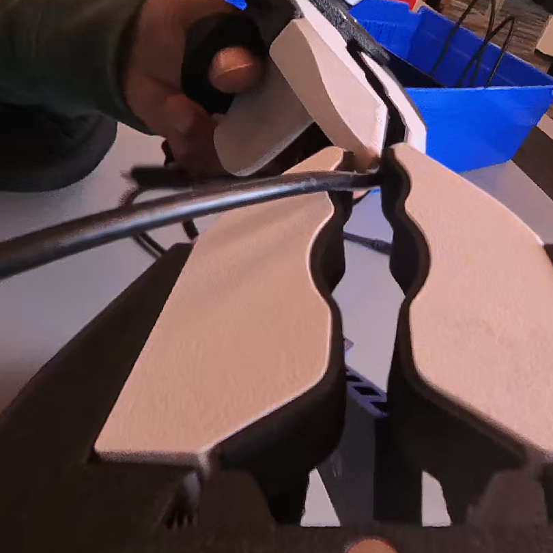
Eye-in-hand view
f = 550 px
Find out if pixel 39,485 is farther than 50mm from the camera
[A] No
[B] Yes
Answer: [B]
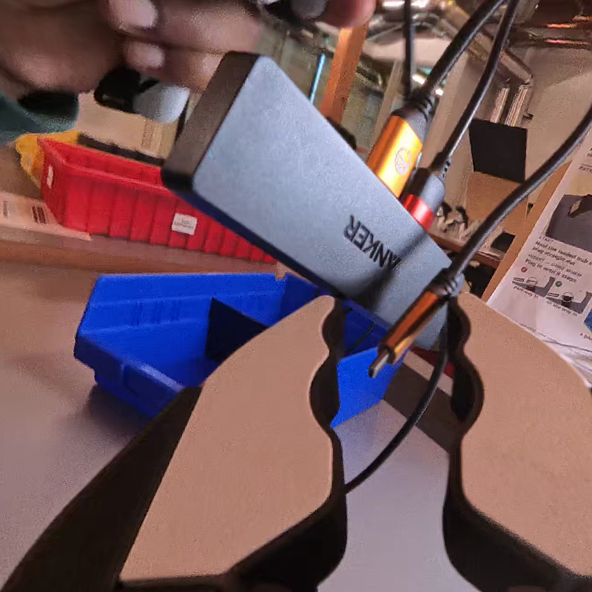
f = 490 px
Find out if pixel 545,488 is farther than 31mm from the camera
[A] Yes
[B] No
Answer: [A]
